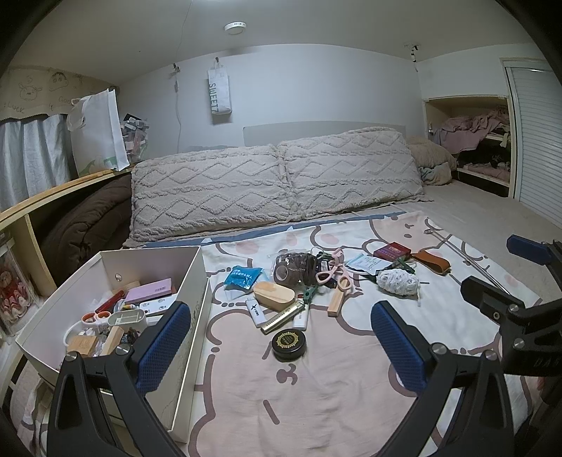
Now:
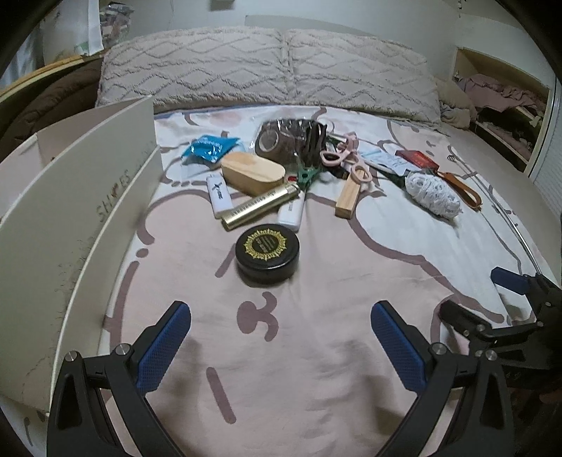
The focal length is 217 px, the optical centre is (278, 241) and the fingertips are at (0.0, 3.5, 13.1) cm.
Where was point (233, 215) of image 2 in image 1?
[267, 325]
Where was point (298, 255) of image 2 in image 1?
[305, 343]
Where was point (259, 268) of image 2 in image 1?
[286, 352]
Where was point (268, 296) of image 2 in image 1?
[291, 365]
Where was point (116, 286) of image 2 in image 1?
[201, 368]
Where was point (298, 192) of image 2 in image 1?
[304, 306]
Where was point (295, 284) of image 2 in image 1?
[305, 358]
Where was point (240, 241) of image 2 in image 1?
[274, 340]
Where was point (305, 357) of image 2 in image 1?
[312, 390]
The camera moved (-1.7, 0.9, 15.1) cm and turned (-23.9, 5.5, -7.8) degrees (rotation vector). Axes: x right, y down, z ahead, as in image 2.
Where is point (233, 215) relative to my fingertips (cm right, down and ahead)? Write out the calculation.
In image 1: (267, 325)
Lens distortion: too large to triangulate
Estimated depth ≈ 19.3 cm
Right of the camera = (x − centre x) × depth ÷ focal length = (233 − 278) × 19.3 ÷ 217 = -4.0 cm
Down from the camera = (y − centre y) × depth ÷ focal length = (215 − 241) × 19.3 ÷ 217 = -2.3 cm
From the fingertips = (right, down, depth) − fingertips = (-4.0, -2.3, 19.3) − (0.0, 3.5, 13.1) = (-4.0, -5.8, 6.2) cm
Between the fingers? no
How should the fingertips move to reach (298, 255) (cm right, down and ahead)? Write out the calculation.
In image 1: (305, 343)
Lens distortion: too large to triangulate
Estimated depth ≈ 15.8 cm
Right of the camera = (x − centre x) × depth ÷ focal length = (298 − 278) × 15.8 ÷ 217 = 1.5 cm
Down from the camera = (y − centre y) × depth ÷ focal length = (255 − 241) × 15.8 ÷ 217 = 1.0 cm
From the fingertips = (right, down, depth) − fingertips = (1.5, 1.0, 15.8) − (0.0, 3.5, 13.1) = (1.5, -2.5, 2.7) cm
Between the fingers? no
